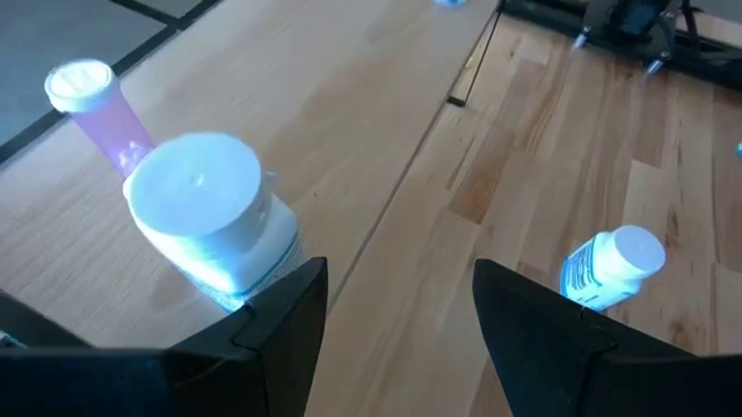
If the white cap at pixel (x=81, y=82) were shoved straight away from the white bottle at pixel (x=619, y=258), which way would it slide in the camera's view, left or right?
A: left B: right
A: left
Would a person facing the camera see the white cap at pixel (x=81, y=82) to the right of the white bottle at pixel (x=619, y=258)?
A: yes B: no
A: yes
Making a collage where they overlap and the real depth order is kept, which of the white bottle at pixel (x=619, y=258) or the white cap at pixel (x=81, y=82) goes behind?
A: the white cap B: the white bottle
B: the white bottle
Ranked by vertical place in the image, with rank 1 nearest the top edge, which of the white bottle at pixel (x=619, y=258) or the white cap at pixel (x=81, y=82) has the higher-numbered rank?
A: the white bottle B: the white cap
A: the white bottle
